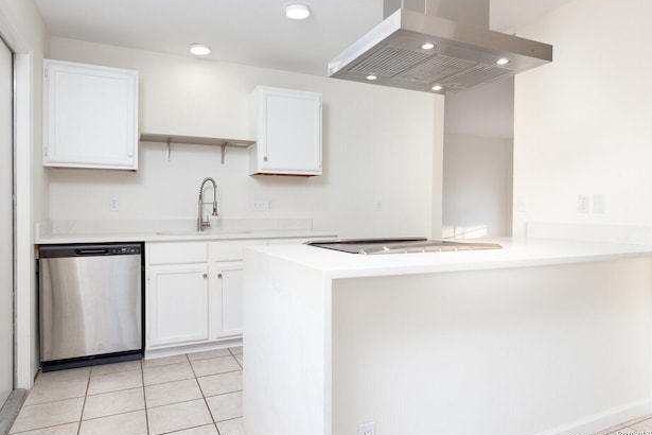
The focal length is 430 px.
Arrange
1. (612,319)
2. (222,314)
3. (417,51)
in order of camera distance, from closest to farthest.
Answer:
1. (417,51)
2. (612,319)
3. (222,314)

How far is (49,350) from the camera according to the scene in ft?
8.64

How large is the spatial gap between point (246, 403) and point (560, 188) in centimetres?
213

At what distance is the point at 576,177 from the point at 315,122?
6.57 feet

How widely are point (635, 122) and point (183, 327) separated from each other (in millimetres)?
2975

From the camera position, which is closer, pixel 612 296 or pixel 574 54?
pixel 612 296

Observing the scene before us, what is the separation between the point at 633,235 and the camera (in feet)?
7.14

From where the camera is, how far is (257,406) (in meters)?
1.77

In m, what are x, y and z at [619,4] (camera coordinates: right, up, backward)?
(1.54, 1.12, -2.25)

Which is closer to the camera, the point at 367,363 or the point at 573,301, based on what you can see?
the point at 367,363

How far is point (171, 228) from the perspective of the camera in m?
3.46

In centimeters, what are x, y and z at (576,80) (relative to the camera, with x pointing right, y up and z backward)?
(144, 79, -246)

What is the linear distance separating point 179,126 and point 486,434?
3.03 metres

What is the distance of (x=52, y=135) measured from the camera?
2.80 metres

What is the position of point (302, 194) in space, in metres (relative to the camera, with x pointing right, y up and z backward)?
(-0.22, 0.21, -3.99)

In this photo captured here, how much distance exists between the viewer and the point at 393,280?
57.6 inches

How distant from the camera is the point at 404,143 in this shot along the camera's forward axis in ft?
14.5

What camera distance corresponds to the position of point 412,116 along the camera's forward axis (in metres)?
4.43

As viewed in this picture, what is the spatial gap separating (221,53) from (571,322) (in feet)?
9.99

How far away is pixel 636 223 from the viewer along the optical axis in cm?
217

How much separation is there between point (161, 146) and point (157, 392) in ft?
6.26

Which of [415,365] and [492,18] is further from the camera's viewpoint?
[492,18]

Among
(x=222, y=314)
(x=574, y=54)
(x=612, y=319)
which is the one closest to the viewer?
(x=612, y=319)
